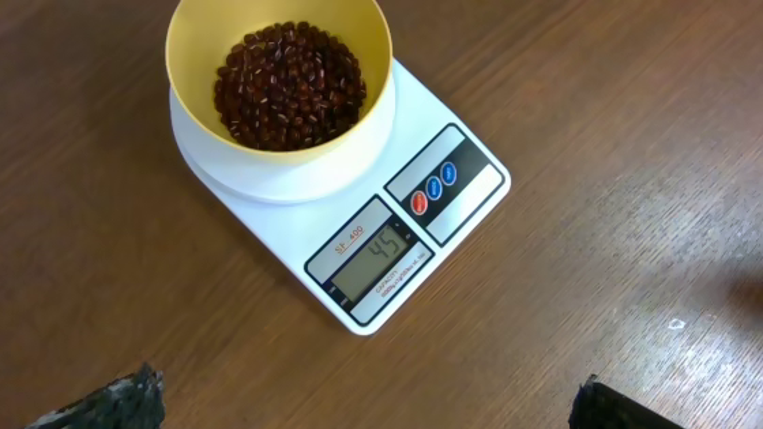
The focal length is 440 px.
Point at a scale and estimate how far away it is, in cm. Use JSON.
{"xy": [363, 215], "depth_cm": 28.7}
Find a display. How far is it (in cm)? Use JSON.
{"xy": [383, 249], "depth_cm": 28.7}
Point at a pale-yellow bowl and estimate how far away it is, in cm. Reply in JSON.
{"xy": [211, 22], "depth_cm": 25.4}
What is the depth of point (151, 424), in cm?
9.2
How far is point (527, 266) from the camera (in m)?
0.311
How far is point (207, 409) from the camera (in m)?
0.280
